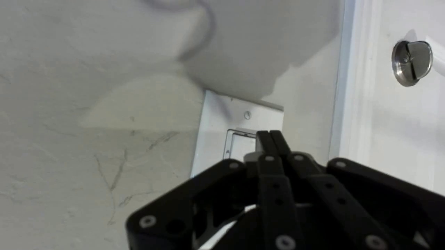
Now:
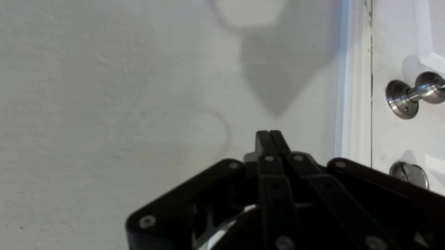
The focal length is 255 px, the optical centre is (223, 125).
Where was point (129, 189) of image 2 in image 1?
[89, 32]
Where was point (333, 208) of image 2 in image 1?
on the gripper
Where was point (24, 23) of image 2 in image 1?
out of view
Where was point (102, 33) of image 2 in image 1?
out of view
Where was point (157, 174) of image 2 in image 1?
[129, 16]
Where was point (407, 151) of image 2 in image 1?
[411, 31]
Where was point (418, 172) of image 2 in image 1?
[423, 49]
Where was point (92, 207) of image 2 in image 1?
[35, 51]
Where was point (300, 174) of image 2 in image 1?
on the gripper
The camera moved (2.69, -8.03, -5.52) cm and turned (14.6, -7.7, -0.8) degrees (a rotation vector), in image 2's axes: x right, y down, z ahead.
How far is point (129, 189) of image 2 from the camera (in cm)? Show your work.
Match in image 1: (89, 32)
Lens distortion: small
With the camera's turn undone = (89, 32) rotated by (-14.6, 7.7, 0.8) degrees = (137, 102)
Parallax in y = 102 − 189 = -87 px
Pixels from centre = 102 − 125 = -23 px
Depth = (focal length × move down − pixels from centre × move ahead) ÷ parallax = (255 × (-8.03) − (-23) × (-5.52)) ÷ (-87) = (-2047.65 − 126.96) ÷ (-87) = -2174.61 ÷ (-87) = 25.0 cm
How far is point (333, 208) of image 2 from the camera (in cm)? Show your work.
Match in image 1: it moves with the camera, so can't triangulate
Estimated depth ≈ 8.6 cm
